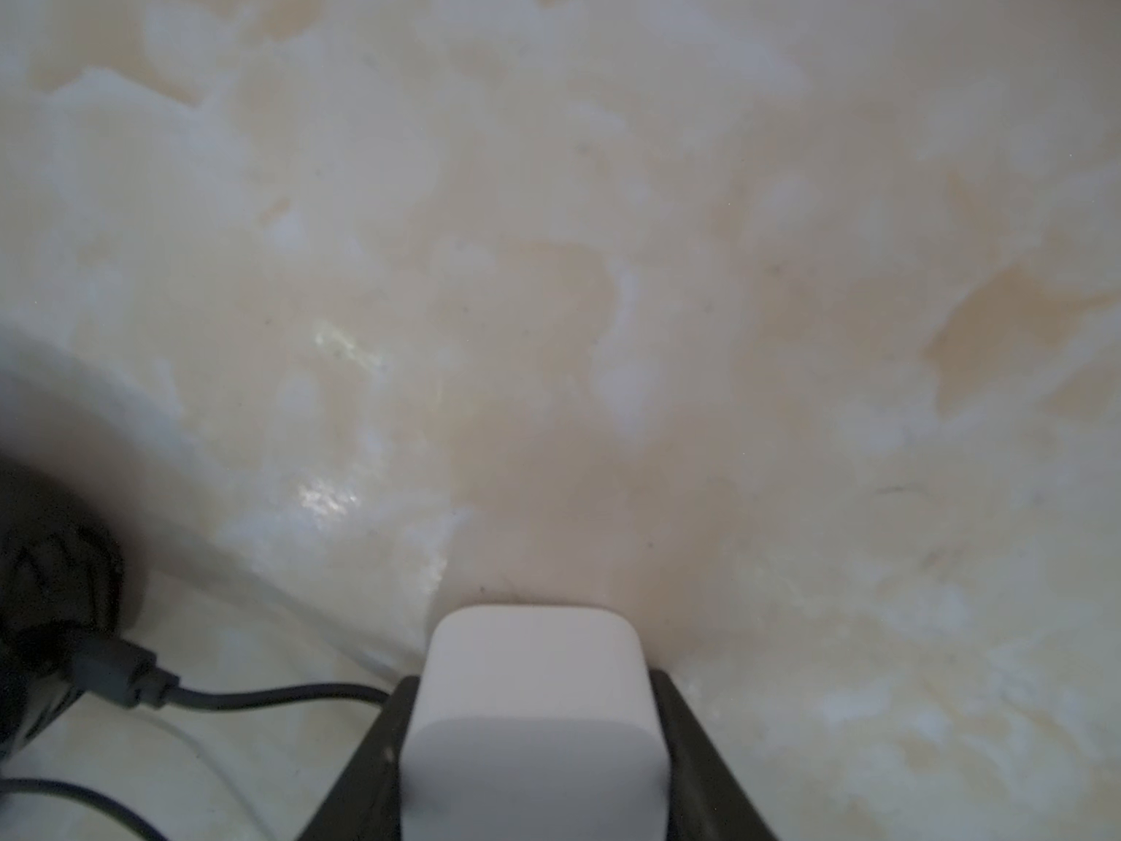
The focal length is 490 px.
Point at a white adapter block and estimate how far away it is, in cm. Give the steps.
Location: (536, 755)
Opposite edges: (405, 739), (663, 739)
Size in the image = 663 - 405 = 258 px
Actual size ~ 3.6 cm
Depth = focal length * actual size / size in the image = 490 * 3.6 / 258 = 6.8 cm
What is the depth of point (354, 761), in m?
0.07
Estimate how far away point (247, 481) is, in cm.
9.1
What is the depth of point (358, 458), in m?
0.09
